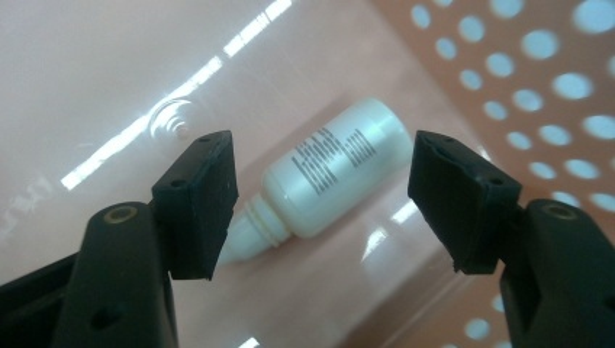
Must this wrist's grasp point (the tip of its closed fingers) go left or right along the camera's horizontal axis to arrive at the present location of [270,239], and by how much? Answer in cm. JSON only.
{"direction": "left", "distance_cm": 1.9}

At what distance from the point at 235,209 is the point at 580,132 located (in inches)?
4.86

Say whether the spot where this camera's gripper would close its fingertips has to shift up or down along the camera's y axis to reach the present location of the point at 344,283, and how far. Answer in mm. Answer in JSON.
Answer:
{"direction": "down", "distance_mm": 52}

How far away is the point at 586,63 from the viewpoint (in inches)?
3.18

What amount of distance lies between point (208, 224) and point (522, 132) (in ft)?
0.373

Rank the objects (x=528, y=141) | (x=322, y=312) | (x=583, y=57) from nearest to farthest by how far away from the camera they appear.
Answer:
(x=583, y=57)
(x=528, y=141)
(x=322, y=312)

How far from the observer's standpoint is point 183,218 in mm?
74

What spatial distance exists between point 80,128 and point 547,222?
0.160 meters

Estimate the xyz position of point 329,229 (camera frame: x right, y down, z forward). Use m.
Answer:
(0.010, 0.024, 0.136)

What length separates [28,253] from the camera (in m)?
0.128

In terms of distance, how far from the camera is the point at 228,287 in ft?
0.438

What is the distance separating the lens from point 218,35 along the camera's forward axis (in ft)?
0.430

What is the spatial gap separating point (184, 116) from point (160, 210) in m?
0.068

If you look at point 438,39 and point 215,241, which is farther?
point 438,39

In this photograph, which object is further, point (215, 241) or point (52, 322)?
point (215, 241)

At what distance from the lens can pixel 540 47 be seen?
87 mm

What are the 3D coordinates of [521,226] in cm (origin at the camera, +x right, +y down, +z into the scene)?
(4.9, 1.2, 7.2)

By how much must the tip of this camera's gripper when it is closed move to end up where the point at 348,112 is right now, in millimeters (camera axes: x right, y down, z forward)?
(11, -19, 11)

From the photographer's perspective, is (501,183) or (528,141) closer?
(501,183)

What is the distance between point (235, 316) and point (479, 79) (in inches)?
5.32

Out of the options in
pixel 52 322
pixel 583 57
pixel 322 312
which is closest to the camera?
pixel 52 322

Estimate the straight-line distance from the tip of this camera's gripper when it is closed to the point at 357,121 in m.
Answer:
0.021

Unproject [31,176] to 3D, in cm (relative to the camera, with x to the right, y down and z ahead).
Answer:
(-11.3, 0.1, 12.8)

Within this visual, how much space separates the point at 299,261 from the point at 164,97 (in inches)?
3.51

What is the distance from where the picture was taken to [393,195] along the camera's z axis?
138 mm

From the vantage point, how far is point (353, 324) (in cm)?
13.8

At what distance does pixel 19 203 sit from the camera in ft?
0.419
